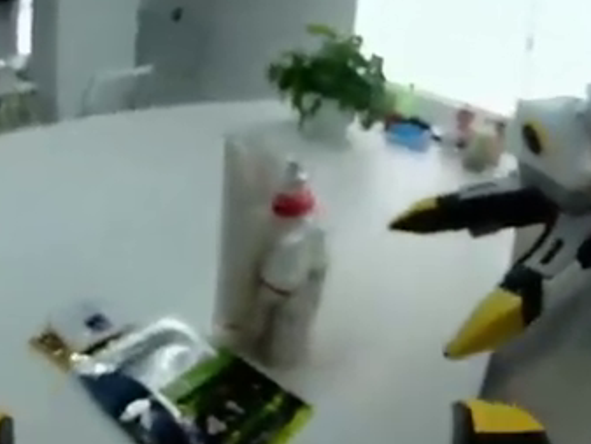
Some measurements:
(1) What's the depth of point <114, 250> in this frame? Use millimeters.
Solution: That's 410mm.
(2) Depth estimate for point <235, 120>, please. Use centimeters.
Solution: Maybe 118.1cm.
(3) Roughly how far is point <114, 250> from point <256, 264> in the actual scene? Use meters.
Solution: It's about 0.234m.
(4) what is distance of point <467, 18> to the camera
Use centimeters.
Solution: About 196.0cm from the camera.
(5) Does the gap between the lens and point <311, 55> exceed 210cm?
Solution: No
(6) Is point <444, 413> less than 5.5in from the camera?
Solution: No
